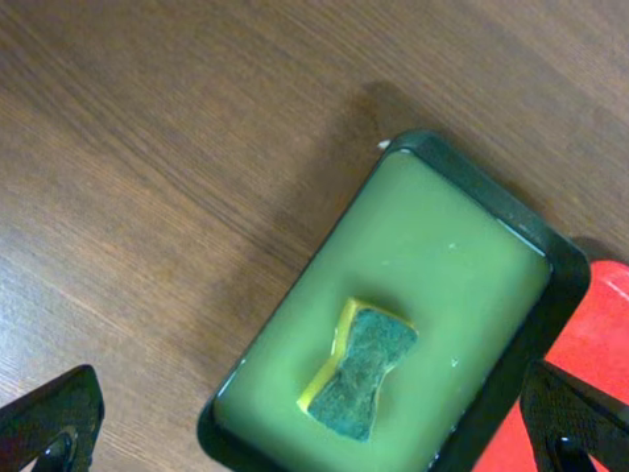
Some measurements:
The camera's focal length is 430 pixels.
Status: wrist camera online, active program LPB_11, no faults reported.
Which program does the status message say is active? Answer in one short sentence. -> The active program is LPB_11.
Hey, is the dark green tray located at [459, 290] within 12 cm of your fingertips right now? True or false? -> False.
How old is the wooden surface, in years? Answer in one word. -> Unknown
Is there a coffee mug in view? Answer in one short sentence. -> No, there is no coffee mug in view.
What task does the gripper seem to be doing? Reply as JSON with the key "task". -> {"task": "handling a sponge in a dark tray, perhaps to pick it up or place it"}
